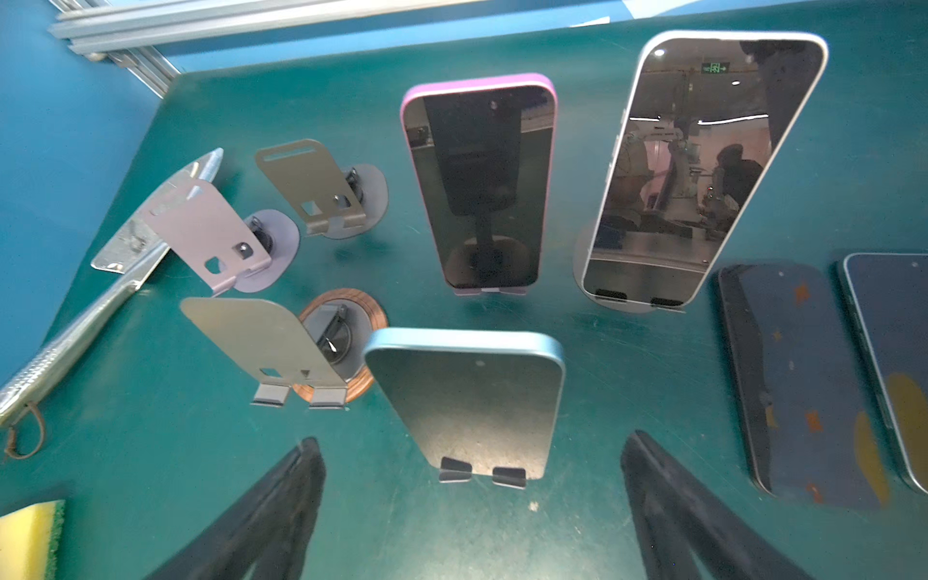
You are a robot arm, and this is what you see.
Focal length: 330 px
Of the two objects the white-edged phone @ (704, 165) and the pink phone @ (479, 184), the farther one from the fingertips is the white-edged phone.
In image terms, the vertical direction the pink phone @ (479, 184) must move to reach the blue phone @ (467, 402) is down.
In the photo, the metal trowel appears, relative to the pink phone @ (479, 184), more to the left.
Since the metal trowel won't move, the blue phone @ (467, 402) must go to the left in the image to meet it.
